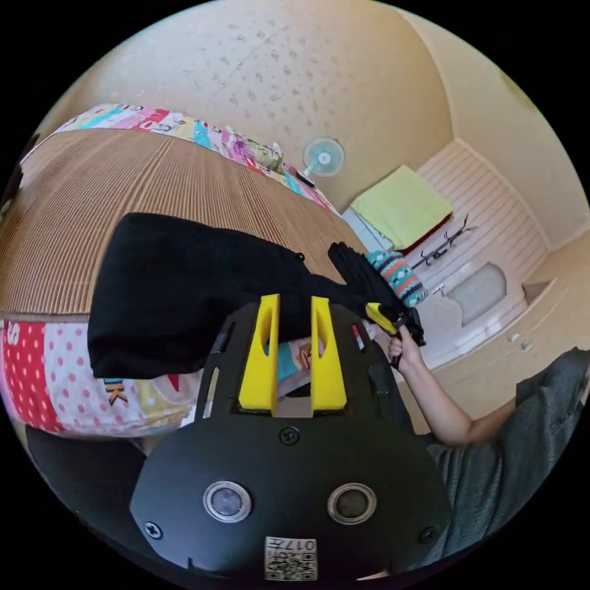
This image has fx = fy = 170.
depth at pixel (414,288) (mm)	641
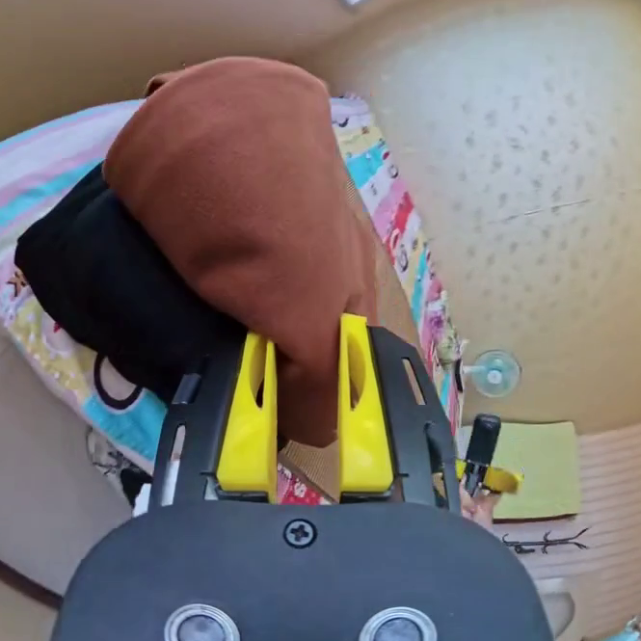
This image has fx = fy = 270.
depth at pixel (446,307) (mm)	1377
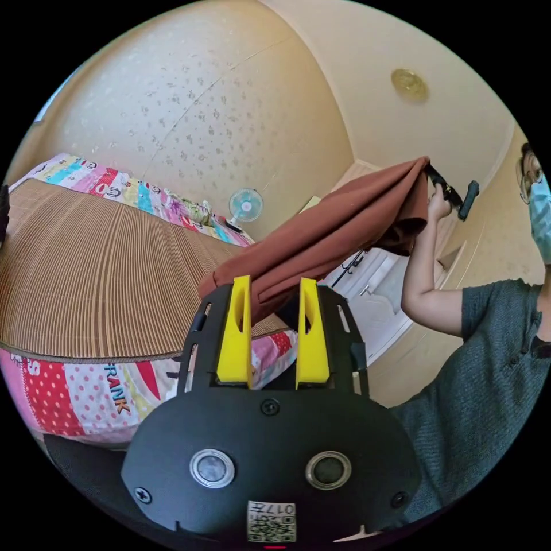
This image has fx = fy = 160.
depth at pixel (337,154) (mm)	1913
